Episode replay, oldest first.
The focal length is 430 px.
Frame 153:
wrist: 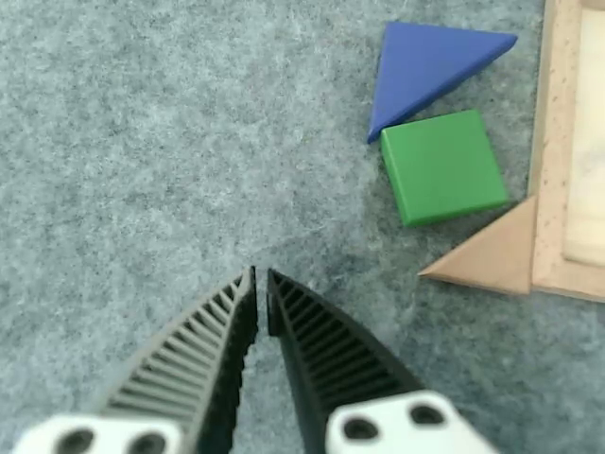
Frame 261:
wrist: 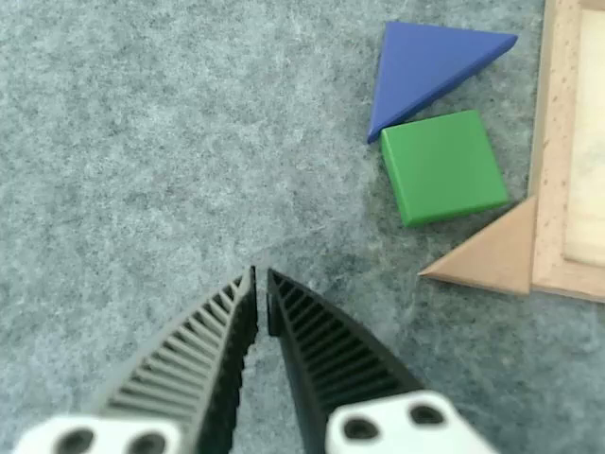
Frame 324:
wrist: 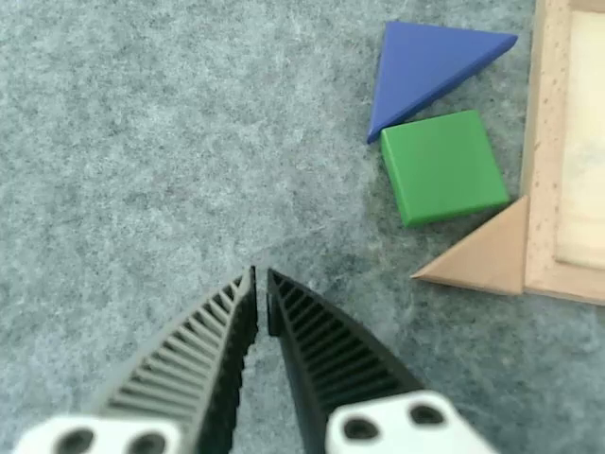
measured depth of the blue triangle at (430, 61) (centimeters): 15.5
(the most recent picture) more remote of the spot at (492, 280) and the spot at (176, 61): spot at (176, 61)
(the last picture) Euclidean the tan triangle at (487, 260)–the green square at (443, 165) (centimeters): 3.5
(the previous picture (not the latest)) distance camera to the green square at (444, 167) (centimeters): 14.6
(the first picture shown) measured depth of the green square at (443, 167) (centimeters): 14.6
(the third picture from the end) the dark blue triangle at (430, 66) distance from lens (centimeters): 15.5
